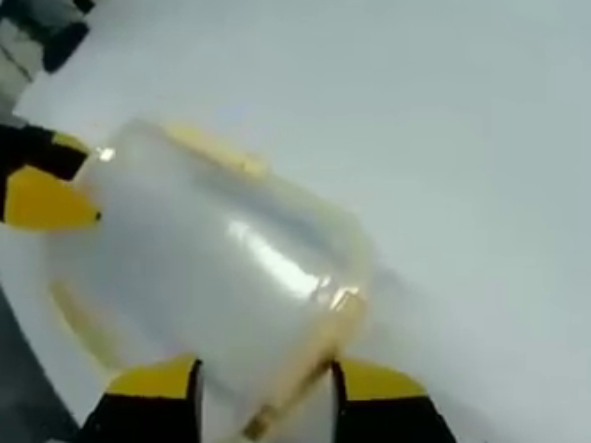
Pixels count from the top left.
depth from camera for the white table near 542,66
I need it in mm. 200 millimeters
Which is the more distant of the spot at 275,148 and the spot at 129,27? The spot at 129,27
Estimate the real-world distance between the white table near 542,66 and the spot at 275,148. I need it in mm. 197 millimeters
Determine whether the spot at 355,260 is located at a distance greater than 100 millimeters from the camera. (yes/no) Yes
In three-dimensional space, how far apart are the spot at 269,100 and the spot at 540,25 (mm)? 221 millimeters
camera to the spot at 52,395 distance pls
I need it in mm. 256 millimeters
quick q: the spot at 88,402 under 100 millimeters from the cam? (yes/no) No
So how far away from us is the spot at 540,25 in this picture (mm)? 210 millimeters
